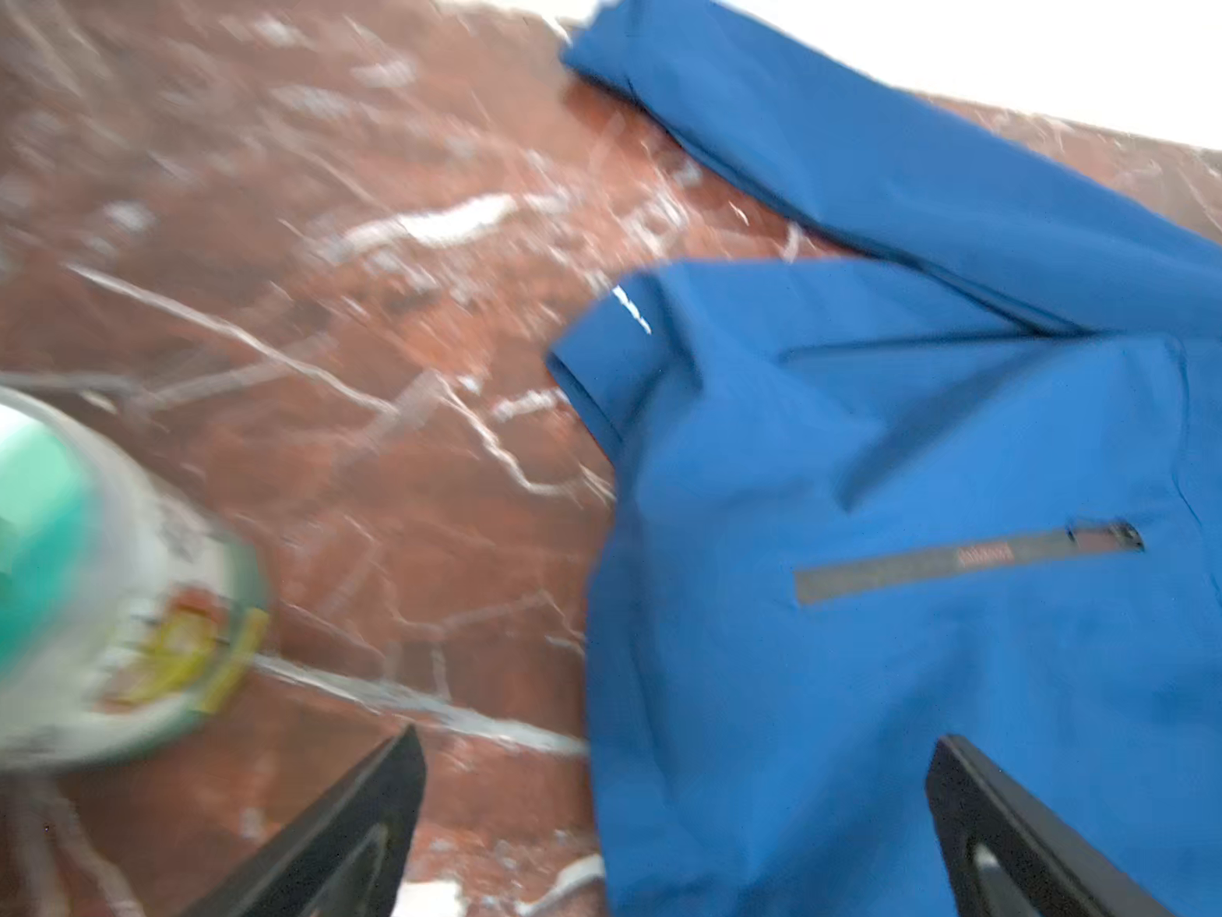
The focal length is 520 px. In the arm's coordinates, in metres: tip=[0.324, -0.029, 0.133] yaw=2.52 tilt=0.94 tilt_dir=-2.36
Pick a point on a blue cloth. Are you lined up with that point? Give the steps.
Blue cloth: pixel (982, 527)
Going straight down, the gripper lands at: (604, 755)
Error right in the image ≈ 0.143 m
Error up in the image ≈ 0.075 m
Image right, in the arm's axes = (cos(yaw), sin(yaw)) = (cos(2.52), sin(2.52)) = (-0.813, 0.582)
Image up, in the arm's axes = (-sin(yaw), cos(yaw)) = (-0.582, -0.813)
Move = error right × image right + error up × image up = 0.143 × (-0.813, 0.582) + 0.075 × (-0.582, -0.813) = (-0.160, 0.022) m
New position = tip + move = (0.324, -0.029) + (-0.160, 0.022) = (0.164, -0.007) m
Distance to move = √((-0.160)² + 0.022²) = 0.162 m
Lined up (within 0.02 m)? 0.162 ≥ 0.02, so no
